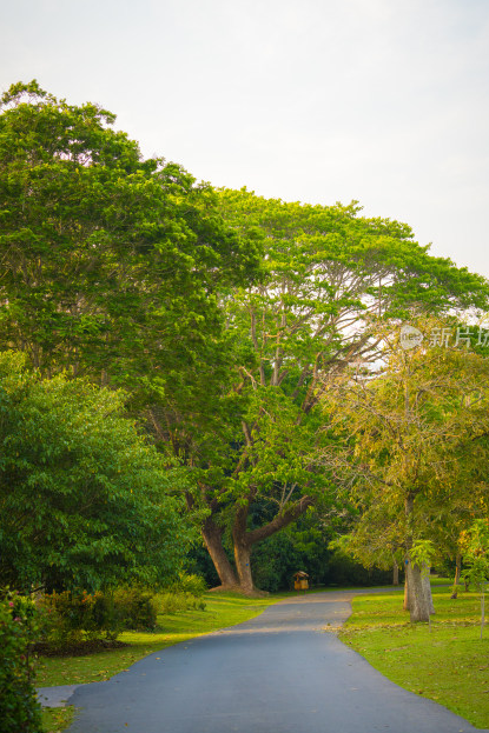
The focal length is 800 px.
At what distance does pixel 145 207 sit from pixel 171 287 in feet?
8.73

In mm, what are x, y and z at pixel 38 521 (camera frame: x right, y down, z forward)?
(-4088, 3081, 16174)

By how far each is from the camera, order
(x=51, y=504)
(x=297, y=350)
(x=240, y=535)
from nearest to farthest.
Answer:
(x=51, y=504)
(x=297, y=350)
(x=240, y=535)

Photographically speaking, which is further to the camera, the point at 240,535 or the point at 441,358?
the point at 240,535

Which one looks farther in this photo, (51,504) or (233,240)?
(233,240)

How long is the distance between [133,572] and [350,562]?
1538 inches

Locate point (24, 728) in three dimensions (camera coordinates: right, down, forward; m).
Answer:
(-2.23, 3.67, 8.33)

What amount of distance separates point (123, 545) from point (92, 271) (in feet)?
31.4

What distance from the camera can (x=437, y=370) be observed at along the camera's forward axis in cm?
2516

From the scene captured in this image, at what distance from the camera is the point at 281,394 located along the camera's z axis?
34.7m

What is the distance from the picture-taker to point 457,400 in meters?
24.2

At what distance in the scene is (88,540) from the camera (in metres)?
16.9

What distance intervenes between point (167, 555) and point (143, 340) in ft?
24.1

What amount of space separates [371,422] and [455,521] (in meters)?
3.87

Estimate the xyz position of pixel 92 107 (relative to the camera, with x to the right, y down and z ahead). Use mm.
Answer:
(-4639, -7915, 24328)

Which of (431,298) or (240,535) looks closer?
(431,298)

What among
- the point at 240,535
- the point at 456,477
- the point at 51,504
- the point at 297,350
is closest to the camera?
the point at 51,504

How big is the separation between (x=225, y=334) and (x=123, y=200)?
7661 mm

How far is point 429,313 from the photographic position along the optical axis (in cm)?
3196

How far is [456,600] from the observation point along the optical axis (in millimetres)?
36057

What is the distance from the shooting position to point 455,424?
77.1ft

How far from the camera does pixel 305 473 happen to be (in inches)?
1305

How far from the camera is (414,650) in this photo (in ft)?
58.0
